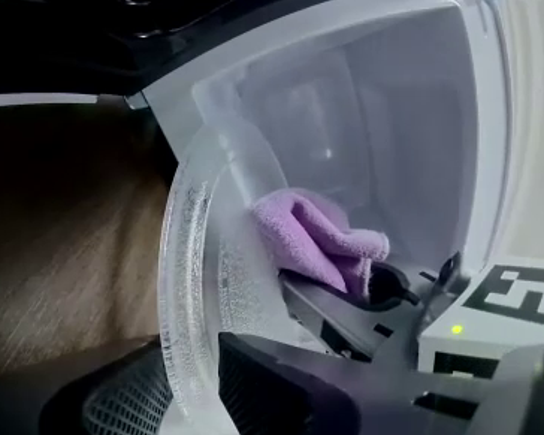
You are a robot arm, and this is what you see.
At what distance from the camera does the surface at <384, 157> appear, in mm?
370 millimeters.
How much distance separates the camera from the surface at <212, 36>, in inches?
Looks like 3.4 inches.
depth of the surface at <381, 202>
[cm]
Maybe 41.7 centimeters.
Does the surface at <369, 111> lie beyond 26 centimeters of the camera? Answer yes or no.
Yes.
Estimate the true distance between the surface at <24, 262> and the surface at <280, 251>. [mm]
It comes to 144 millimeters.
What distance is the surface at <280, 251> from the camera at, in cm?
That's 15.9 centimeters.
